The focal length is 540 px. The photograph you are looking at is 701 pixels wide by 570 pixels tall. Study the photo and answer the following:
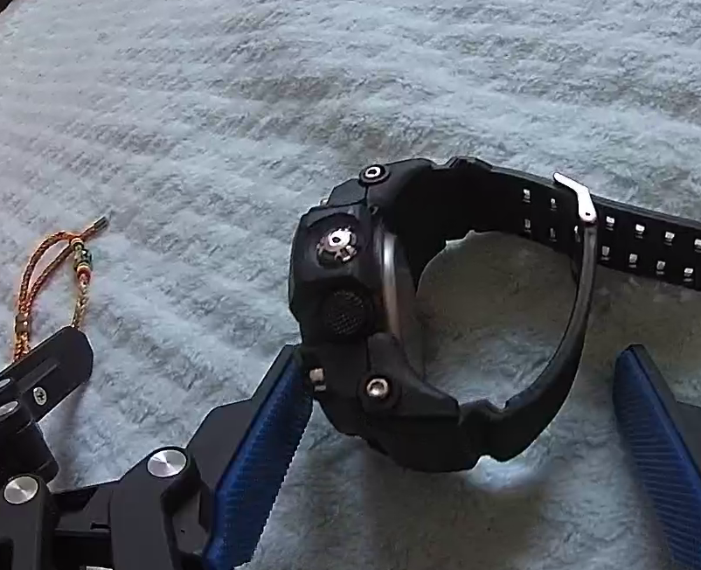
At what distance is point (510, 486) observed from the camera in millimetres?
105

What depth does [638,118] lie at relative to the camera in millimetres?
138

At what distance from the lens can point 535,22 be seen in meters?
0.175

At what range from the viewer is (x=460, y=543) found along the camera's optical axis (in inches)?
4.08

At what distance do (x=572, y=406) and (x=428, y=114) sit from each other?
104 millimetres

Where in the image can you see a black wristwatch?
(425,325)

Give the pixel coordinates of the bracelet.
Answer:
(52, 259)

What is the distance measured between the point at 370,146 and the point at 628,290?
9.4 centimetres

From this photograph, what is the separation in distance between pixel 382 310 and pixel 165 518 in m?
0.051

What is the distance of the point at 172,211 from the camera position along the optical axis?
0.643ft

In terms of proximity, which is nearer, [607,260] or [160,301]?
[607,260]

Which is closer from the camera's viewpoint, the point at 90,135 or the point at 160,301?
the point at 160,301

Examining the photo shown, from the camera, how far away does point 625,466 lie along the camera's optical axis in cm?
9.6

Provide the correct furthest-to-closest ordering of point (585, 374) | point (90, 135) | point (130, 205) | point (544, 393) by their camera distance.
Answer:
point (90, 135) → point (130, 205) → point (585, 374) → point (544, 393)

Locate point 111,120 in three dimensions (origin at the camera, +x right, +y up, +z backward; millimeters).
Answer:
(-130, 81, -255)

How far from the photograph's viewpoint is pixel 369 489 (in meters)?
0.118

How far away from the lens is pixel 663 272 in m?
0.108

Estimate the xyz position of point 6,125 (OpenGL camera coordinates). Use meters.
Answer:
(-0.265, 0.107, -0.330)
